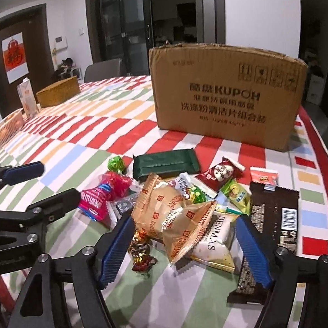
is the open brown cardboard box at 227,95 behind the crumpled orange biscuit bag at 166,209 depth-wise Yes.
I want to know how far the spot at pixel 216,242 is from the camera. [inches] 4.6 in.
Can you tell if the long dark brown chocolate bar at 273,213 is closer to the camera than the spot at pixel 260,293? No.
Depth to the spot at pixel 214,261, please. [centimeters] 11.5 cm.
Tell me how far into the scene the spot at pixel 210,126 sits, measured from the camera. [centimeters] 25.9 cm.
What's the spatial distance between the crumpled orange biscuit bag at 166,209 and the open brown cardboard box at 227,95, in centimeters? 17.4 cm.
